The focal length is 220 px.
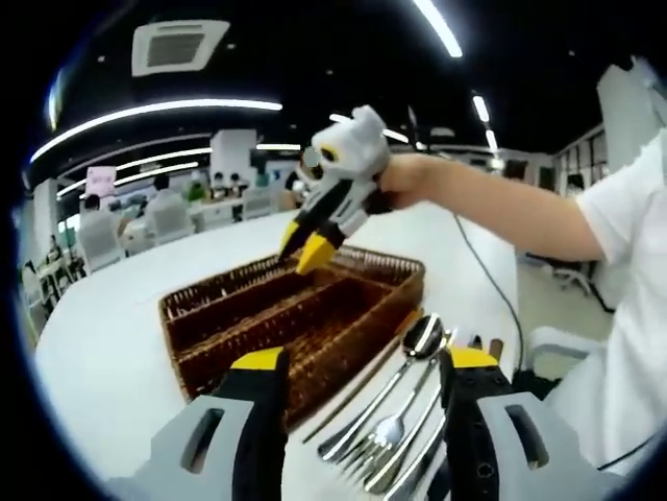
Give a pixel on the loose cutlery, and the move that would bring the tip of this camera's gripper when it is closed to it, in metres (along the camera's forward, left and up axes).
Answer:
(391, 418), offset (0.020, -0.033, -0.082)

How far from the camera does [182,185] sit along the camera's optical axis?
2.657 m

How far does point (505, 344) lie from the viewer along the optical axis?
0.666 feet

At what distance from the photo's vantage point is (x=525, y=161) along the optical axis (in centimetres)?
284.5

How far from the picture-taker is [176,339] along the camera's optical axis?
18.8 centimetres

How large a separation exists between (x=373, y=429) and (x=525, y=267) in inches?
103.62

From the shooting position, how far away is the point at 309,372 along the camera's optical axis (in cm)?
15.5

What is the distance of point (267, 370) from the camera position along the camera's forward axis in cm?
8.0

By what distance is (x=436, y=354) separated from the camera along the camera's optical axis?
211 millimetres

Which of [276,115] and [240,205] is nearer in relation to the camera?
[240,205]

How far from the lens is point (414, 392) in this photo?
167mm

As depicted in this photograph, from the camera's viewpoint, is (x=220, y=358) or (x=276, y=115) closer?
(x=220, y=358)

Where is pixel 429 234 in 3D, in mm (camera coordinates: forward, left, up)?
(662, -236, 69)

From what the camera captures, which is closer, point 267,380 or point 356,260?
point 267,380

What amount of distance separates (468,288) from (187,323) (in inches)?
16.64

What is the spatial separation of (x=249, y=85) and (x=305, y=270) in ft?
11.814

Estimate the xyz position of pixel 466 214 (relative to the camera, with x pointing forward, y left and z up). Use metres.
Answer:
(0.270, -0.153, 0.057)

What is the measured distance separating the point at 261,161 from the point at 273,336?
157.15 inches
